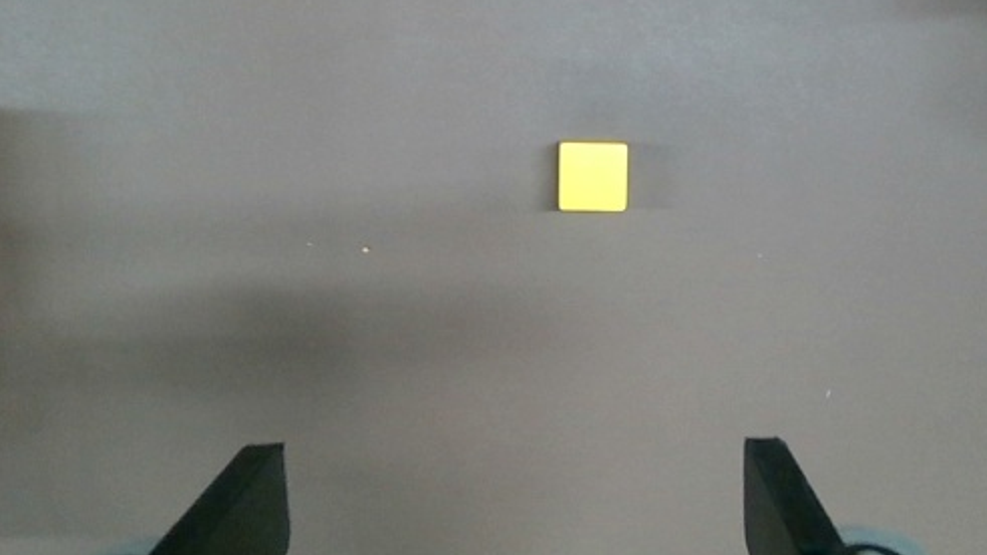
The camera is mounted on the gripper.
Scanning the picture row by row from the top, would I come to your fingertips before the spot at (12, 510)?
Yes.
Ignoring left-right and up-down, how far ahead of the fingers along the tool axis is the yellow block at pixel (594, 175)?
About 40.4 cm.
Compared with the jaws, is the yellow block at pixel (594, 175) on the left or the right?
Right.
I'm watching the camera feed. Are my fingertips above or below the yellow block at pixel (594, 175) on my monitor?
Below.
